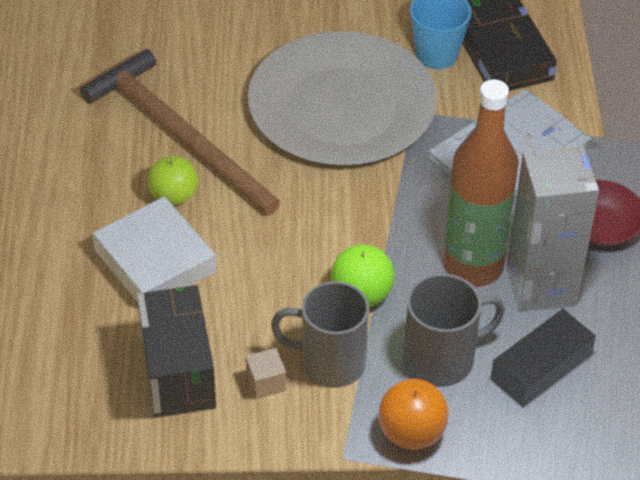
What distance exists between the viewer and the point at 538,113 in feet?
7.64

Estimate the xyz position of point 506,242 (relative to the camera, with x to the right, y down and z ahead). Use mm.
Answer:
(225, 3, 2116)

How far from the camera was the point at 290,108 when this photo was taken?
92.07 inches

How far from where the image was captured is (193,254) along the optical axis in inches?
83.99

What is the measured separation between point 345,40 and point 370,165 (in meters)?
0.22

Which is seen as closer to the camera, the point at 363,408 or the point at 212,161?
the point at 363,408

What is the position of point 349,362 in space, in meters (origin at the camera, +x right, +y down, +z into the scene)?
(0.034, 0.141, 2.016)

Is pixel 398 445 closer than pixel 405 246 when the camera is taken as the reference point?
Yes

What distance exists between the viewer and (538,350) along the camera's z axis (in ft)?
6.68

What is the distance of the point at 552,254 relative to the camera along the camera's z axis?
80.59 inches

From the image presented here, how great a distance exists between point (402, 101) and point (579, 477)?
61.4 cm

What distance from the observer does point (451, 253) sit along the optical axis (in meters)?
2.12

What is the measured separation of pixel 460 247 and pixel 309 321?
0.23m

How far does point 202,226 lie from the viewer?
2207 mm

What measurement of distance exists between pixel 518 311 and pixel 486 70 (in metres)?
0.39

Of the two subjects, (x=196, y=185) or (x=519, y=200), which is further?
(x=196, y=185)

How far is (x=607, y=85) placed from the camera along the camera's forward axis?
3.68 meters
